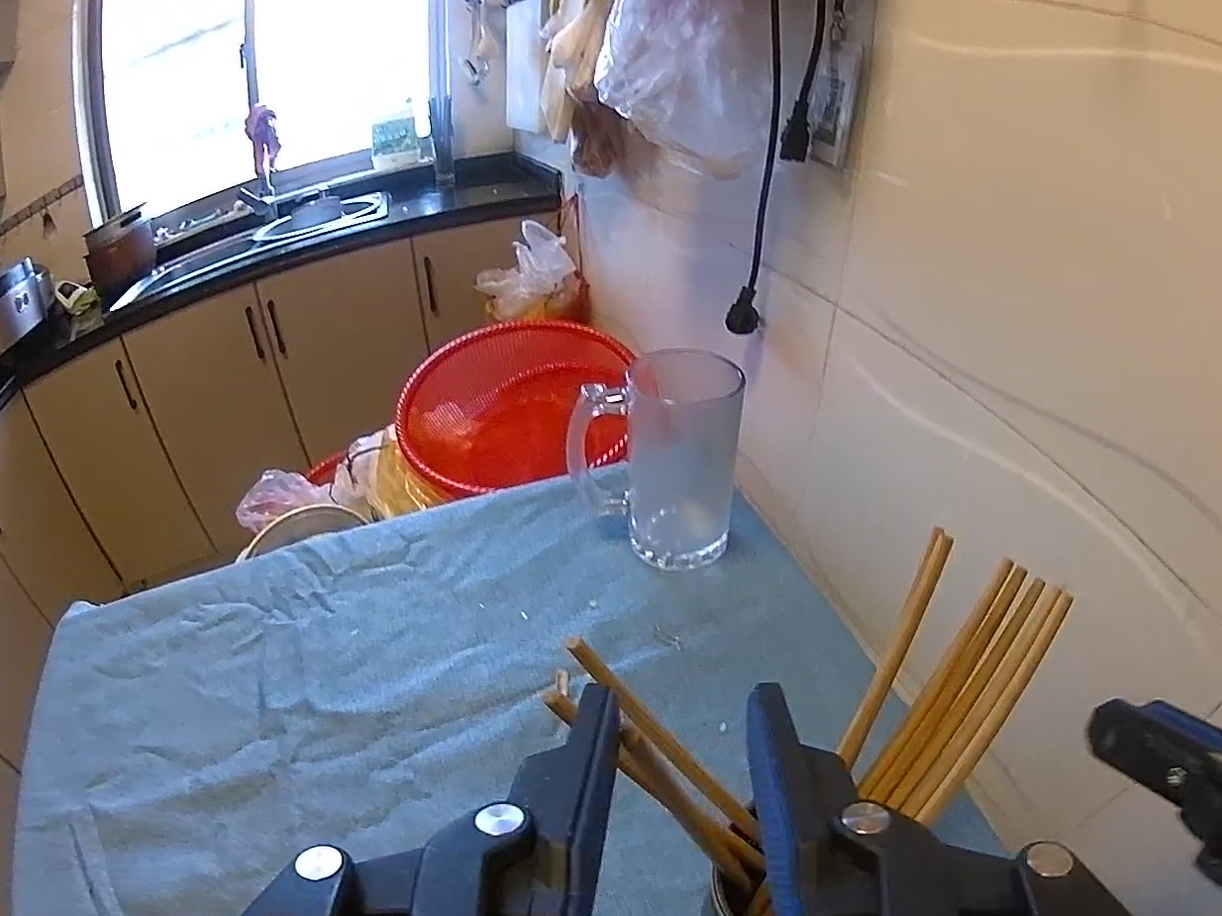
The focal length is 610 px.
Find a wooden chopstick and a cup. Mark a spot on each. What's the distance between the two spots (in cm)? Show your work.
Wooden chopstick: pixel (928, 575), depth ≈ 21.7 cm
Cup: pixel (691, 405), depth ≈ 37.7 cm
Gap across the image ≈ 13.2 cm
Depth gap = 37.7 - 21.7 = 16.0 cm
Total distance = √(gap across the image² + depth gap²) = √(13.2² + 16.0²) = 20.7 cm
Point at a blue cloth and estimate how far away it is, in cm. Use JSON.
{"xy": [345, 687], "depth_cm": 36.6}
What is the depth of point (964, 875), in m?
0.074
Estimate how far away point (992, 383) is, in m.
0.381
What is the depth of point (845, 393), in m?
0.542
